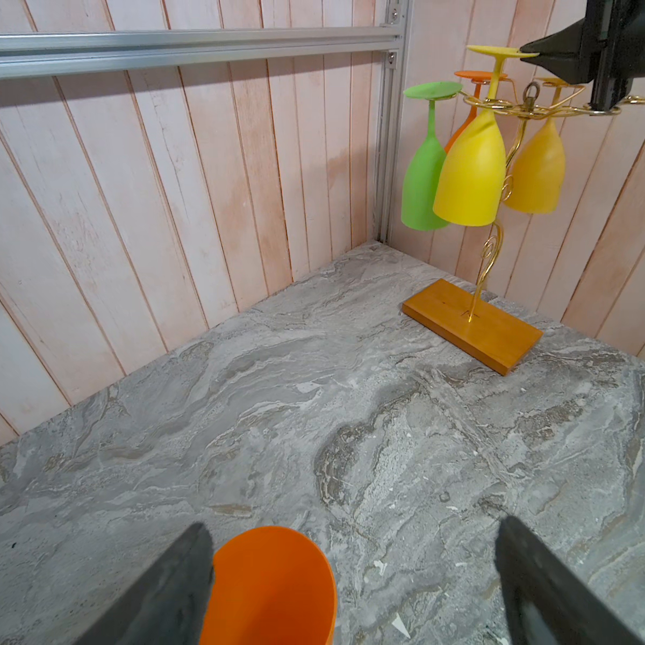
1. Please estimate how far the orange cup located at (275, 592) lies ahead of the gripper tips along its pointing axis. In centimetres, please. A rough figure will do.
9
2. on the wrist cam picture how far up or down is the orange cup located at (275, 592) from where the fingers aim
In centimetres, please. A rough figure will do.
down 17
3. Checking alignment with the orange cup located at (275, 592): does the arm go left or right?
left
